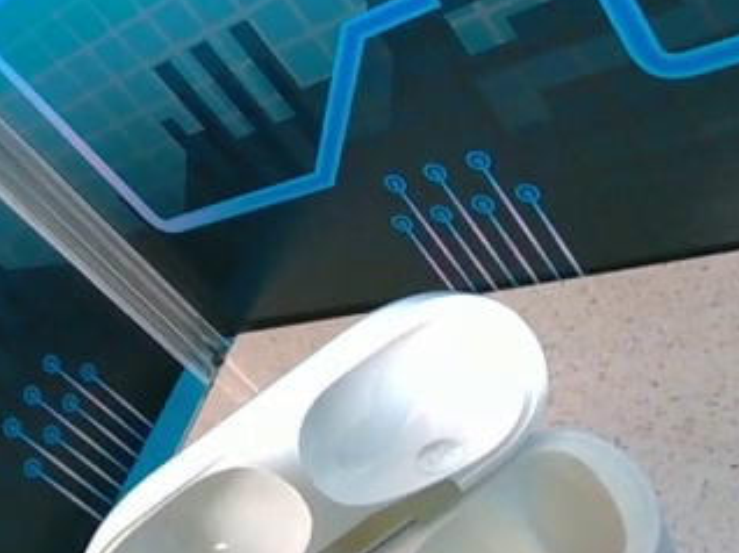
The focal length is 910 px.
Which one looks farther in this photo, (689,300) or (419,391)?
(689,300)

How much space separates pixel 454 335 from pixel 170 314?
860 millimetres

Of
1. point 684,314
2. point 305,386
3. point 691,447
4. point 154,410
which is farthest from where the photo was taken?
point 154,410

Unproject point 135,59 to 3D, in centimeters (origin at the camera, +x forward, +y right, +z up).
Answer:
(69.5, -18.3, 17.1)

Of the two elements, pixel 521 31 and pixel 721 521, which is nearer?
pixel 721 521

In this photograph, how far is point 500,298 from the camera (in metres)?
0.76

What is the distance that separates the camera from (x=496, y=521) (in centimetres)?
10.6

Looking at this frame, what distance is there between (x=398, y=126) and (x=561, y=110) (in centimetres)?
11.5

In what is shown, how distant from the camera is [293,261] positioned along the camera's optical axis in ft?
2.72

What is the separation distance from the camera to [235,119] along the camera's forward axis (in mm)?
713

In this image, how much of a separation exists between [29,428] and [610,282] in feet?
1.72

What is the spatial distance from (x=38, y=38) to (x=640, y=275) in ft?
1.64

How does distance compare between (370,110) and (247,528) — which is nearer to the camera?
(247,528)

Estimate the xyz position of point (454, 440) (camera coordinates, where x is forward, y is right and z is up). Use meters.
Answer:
(0.107, 0.009, -0.019)

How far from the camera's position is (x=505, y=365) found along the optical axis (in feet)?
0.35

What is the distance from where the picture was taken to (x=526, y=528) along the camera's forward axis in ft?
0.35

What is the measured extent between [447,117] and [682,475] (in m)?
0.27

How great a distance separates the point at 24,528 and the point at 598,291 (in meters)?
0.54

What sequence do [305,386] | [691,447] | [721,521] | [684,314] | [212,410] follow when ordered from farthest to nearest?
[212,410] > [684,314] > [691,447] > [721,521] > [305,386]

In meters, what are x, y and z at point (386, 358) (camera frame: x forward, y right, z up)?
(0.106, 0.002, -0.009)

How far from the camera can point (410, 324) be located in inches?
4.09

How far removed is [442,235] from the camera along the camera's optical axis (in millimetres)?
739

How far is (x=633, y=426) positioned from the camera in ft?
1.97
